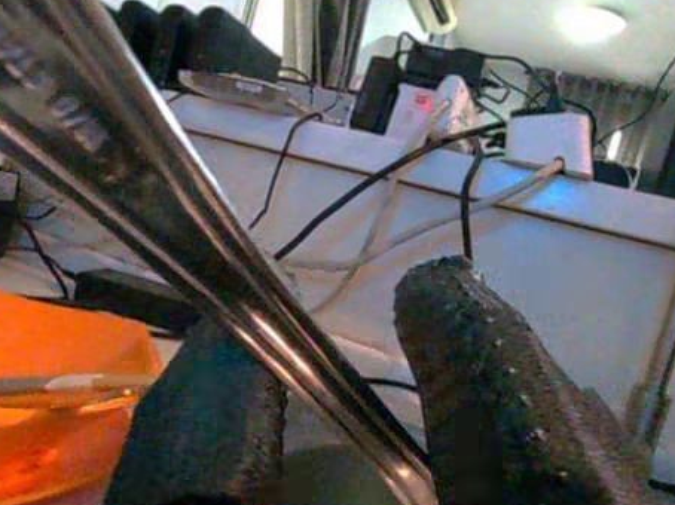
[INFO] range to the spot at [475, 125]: 56 centimetres
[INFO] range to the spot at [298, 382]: 7 centimetres
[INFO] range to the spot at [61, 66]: 5 centimetres
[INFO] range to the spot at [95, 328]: 36 centimetres
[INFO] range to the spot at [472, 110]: 56 centimetres
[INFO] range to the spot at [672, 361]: 44 centimetres
